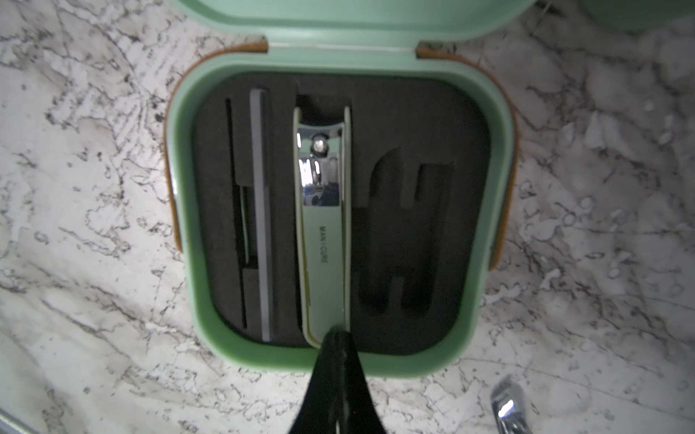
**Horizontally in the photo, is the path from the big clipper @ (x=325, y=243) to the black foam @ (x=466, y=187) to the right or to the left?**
right

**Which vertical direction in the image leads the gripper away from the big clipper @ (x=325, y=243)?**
down

